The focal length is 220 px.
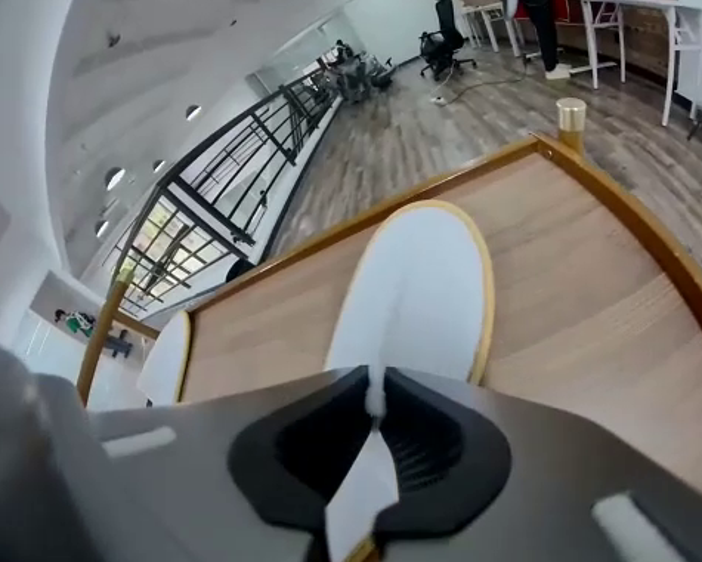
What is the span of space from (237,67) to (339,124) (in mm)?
4904

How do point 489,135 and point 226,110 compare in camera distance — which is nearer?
point 489,135

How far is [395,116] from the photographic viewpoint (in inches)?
83.92

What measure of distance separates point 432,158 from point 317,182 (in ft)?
4.08

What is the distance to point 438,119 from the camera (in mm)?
1592

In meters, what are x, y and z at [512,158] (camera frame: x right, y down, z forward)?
(0.138, -0.104, 0.146)

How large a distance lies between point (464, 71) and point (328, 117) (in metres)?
2.58

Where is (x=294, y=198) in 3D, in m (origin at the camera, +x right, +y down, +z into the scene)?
(-0.608, -0.854, 2.250)

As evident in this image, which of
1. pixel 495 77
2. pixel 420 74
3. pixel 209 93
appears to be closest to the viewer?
pixel 495 77

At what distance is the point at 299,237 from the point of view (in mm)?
1737

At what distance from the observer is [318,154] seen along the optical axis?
271.8 cm

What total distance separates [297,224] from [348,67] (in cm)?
326.1

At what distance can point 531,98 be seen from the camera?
1059mm

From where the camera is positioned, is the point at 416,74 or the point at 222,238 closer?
the point at 222,238

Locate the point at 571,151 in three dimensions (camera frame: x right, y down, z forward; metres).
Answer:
(0.173, -0.099, 0.108)

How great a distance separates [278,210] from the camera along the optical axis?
6.958 ft

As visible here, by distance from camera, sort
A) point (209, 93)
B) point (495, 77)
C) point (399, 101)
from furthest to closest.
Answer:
point (209, 93) → point (399, 101) → point (495, 77)

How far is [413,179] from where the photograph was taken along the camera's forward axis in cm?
131.8

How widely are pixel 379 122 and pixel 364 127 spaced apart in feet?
0.75

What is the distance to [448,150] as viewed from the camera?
1279 millimetres

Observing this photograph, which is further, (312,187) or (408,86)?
(408,86)

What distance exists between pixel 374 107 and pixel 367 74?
114.7 centimetres

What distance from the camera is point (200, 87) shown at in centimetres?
446.4
